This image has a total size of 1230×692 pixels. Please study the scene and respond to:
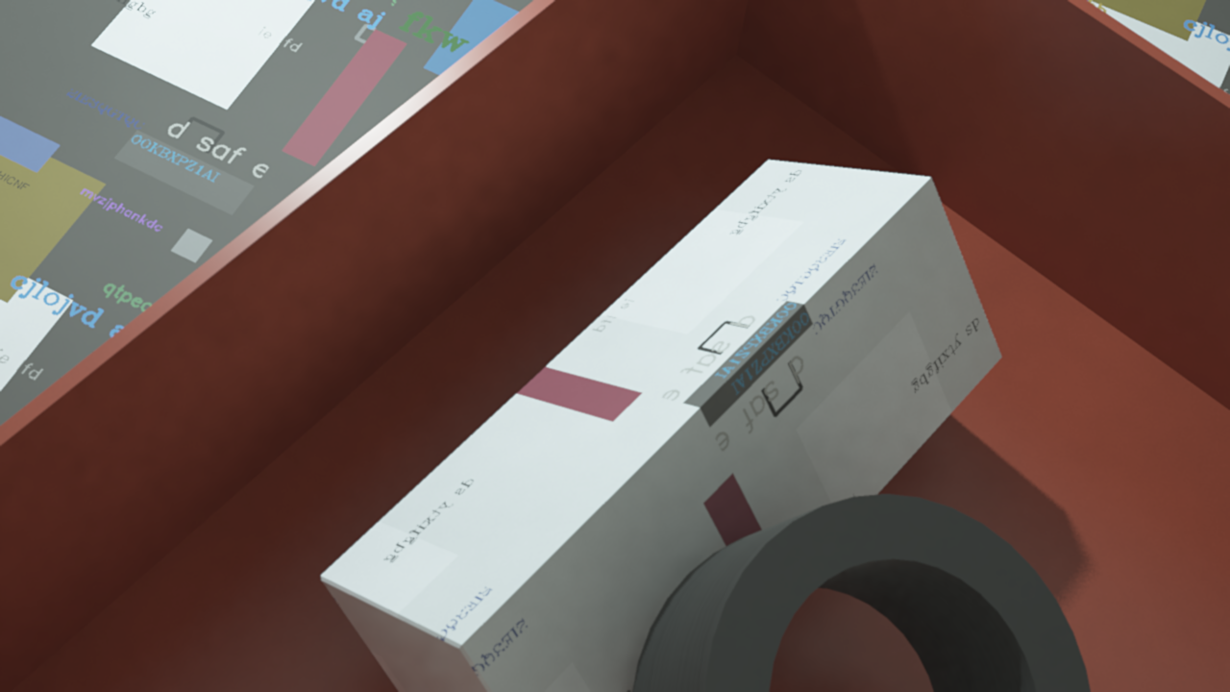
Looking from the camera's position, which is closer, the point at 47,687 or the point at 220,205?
the point at 47,687

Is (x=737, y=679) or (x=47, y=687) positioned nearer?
(x=737, y=679)

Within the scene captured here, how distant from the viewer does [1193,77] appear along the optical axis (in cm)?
52.0

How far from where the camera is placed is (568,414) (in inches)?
19.75

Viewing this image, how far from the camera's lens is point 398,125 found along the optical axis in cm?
48.9

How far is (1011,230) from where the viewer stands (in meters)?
0.618

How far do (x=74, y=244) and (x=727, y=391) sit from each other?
0.248 meters

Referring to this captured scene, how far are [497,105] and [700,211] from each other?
0.386 ft

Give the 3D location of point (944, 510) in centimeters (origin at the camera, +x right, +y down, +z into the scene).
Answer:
(8.5, 4.2, 46.1)

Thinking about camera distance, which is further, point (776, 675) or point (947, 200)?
point (947, 200)

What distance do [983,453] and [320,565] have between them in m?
0.216

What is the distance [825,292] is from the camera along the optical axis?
501 millimetres

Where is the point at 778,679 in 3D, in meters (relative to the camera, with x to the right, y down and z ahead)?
(0.049, 0.100, 0.541)

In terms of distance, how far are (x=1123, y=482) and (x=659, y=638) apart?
7.78 inches

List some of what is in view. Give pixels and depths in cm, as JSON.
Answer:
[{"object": "box", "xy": [676, 434], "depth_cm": 47.3}]

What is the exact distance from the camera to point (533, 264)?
1.998 feet

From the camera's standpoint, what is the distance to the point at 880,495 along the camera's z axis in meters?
0.456

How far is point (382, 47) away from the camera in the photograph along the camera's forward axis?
0.655 m
